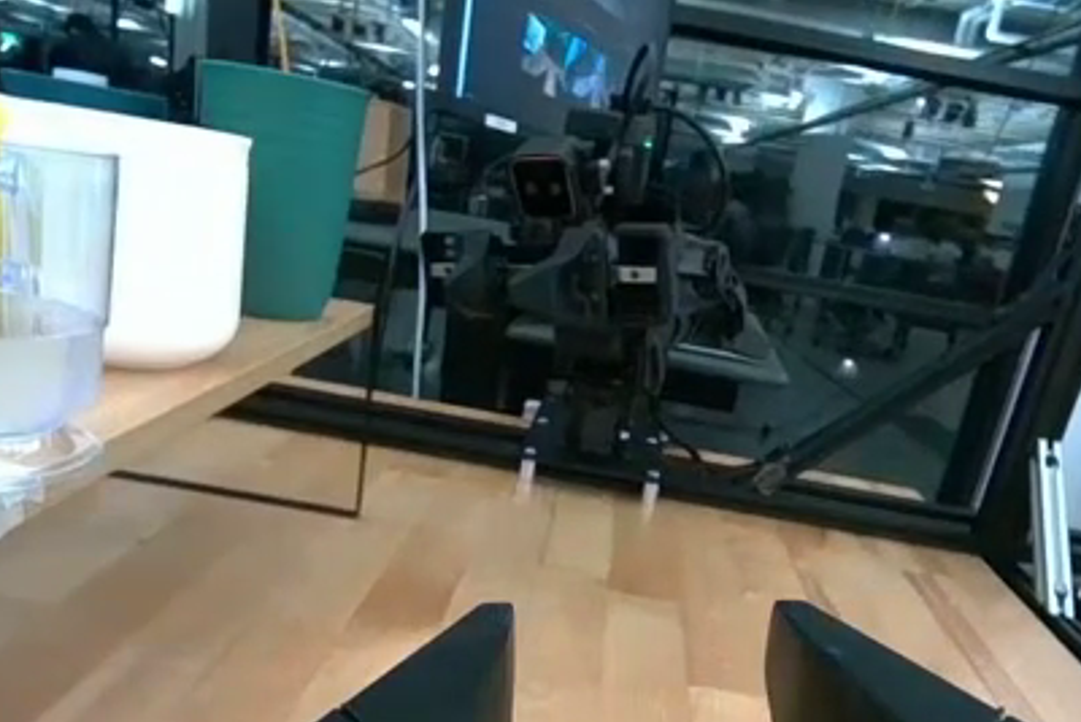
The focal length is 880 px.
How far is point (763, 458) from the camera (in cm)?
80.7
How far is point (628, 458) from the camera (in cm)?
78.2
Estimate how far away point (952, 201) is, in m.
3.725
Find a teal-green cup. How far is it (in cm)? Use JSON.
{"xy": [298, 114], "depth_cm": 44.5}
